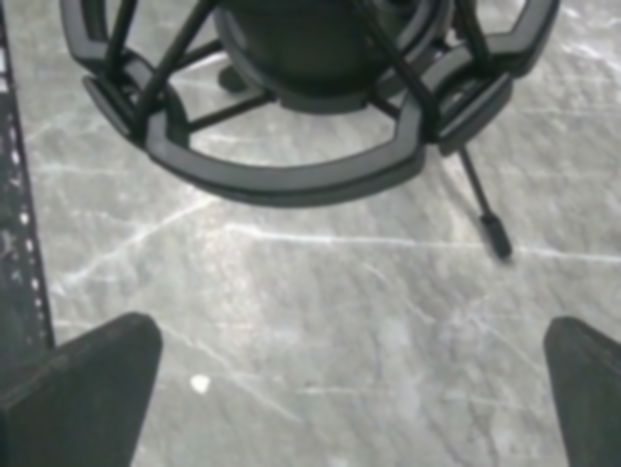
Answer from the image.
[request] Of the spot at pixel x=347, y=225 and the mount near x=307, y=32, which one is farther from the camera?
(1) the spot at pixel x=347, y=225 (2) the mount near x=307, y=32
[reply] 1
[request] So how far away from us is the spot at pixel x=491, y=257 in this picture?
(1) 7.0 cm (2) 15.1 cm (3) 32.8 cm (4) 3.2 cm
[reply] 3
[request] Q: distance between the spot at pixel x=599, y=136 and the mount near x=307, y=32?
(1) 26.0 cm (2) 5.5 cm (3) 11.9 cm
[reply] 1
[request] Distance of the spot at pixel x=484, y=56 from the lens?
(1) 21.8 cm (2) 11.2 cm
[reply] 2
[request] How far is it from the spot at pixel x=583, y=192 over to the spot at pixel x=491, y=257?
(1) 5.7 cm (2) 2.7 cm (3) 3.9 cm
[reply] 1
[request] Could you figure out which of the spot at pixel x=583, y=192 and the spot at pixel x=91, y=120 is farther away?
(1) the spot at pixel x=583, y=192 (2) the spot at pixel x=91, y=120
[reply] 2
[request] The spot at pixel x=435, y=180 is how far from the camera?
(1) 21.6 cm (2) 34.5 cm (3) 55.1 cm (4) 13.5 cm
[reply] 2
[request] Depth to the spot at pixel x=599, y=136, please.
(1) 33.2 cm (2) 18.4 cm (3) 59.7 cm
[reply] 1
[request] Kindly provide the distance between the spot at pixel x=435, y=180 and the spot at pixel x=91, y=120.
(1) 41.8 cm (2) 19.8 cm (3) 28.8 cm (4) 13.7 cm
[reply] 2
